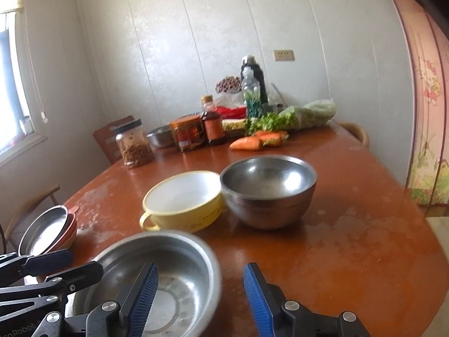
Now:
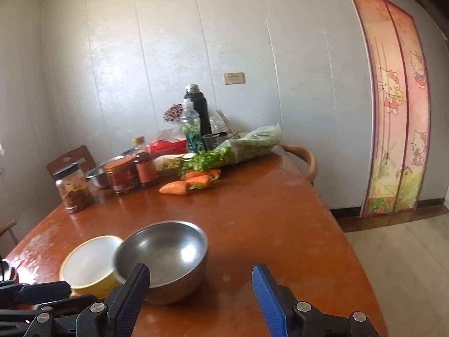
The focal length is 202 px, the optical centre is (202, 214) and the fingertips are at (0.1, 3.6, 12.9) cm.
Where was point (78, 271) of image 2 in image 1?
[164, 203]
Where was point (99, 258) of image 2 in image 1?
[186, 193]
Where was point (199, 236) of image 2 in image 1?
[304, 168]
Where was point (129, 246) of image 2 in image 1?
[232, 172]
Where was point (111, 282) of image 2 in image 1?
[212, 208]
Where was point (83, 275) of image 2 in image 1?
[172, 206]
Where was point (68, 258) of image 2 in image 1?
[149, 193]
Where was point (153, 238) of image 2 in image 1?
[257, 166]
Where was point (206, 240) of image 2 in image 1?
[313, 172]
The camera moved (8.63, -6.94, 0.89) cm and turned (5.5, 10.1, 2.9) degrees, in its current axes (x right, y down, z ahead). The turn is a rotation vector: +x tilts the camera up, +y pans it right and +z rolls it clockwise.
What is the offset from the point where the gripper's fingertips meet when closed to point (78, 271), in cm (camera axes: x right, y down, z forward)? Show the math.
In image 1: (164, 203)
Lens distortion: too large to triangulate
Depth by eye ≈ 27.0 cm
Right of the camera ≈ -19.8 cm
Down from the camera ≈ 9.1 cm
From the fingertips = (right, down, depth) − fingertips = (-19.8, 9.1, 27.0) − (0.1, 3.6, 12.9) = (-19.9, 5.5, 14.1) cm
Would the fingertips close on that exact spot? no
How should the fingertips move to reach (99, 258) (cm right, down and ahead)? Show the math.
In image 1: (186, 193)
Lens distortion: too large to triangulate
Depth by eye ≈ 29.7 cm
Right of the camera ≈ -17.0 cm
Down from the camera ≈ 7.3 cm
From the fingertips = (right, down, depth) − fingertips = (-17.0, 7.3, 29.7) − (0.1, 3.6, 12.9) = (-17.1, 3.7, 16.8) cm
Would the fingertips close on that exact spot? no
